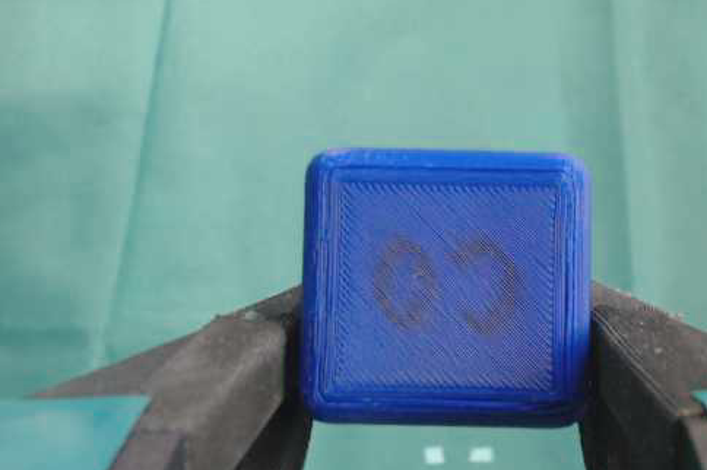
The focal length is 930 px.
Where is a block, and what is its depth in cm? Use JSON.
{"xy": [449, 257], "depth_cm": 13.8}
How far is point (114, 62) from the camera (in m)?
0.474
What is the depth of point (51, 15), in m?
0.486
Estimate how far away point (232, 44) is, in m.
0.478
